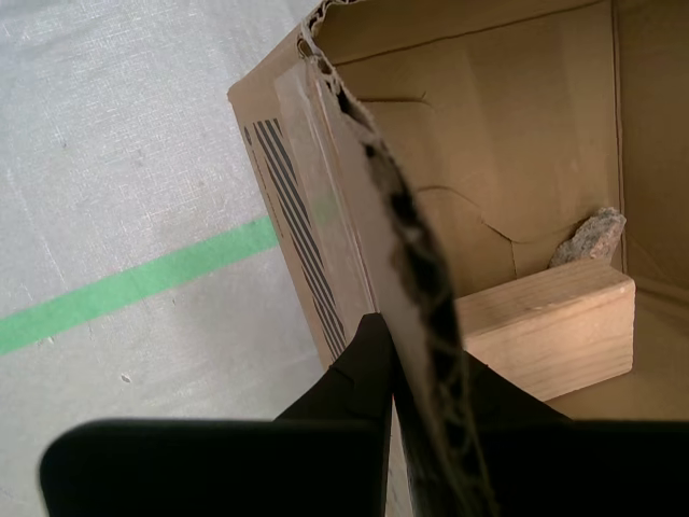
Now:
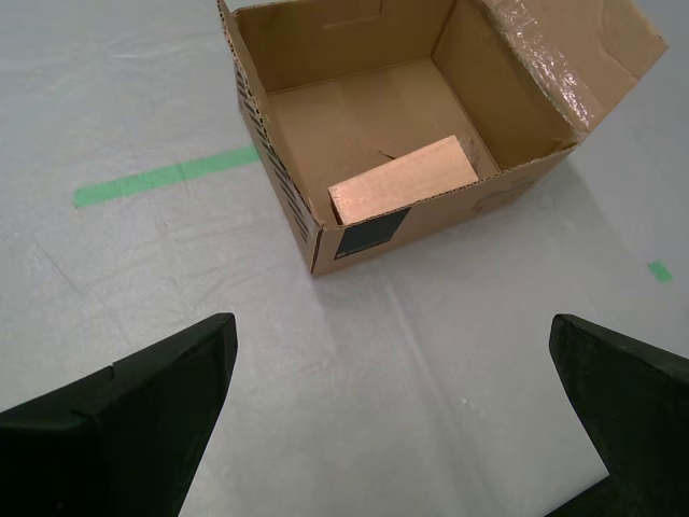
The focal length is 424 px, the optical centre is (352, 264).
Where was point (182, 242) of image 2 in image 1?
[158, 404]
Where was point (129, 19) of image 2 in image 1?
out of view
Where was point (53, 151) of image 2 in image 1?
out of view
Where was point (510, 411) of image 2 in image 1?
out of view
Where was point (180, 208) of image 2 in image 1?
[145, 349]
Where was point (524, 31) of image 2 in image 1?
out of view
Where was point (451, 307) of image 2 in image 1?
hidden
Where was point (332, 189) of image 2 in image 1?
hidden
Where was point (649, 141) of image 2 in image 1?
out of view
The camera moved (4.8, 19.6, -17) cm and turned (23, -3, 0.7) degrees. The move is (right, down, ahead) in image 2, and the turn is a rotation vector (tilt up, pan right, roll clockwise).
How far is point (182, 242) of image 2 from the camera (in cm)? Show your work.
Match in image 1: (158, 404)
Lens distortion: small
Corrected for the turn = (158, 404) rotated by (-23, 3, -0.7) degrees = (142, 632)
Parallax in y = 632 − 242 = 390 px
Pixels from centre = 632 − 264 = 368 px
Depth = (focal length × move down − pixels from centre × move ahead) / parallax = (424 × 19.6 − 368 × (-17)) / 390 = (8310.4 − (-6256)) / 390 = 14566.4 / 390 = 37.3 cm
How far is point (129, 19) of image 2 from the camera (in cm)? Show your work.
Match in image 1: out of view, so can't triangulate
Depth ≈ 44.6 cm
